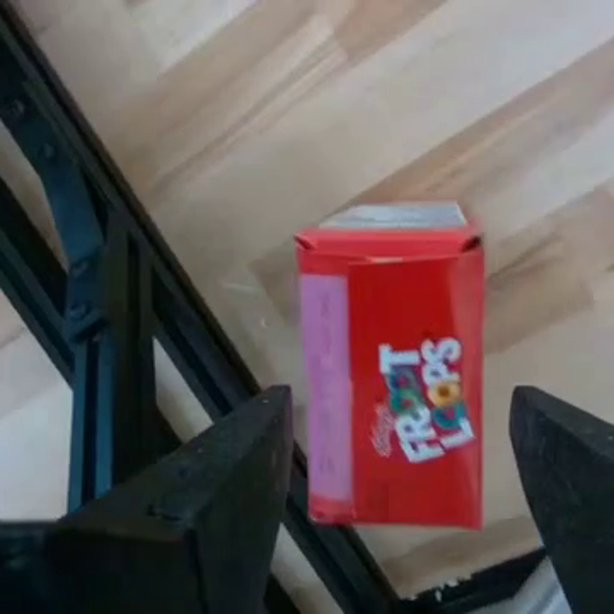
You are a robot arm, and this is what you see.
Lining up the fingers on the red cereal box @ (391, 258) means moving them 0.2 cm to the left and 2.6 cm up.
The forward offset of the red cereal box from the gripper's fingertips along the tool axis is 1.7 cm.
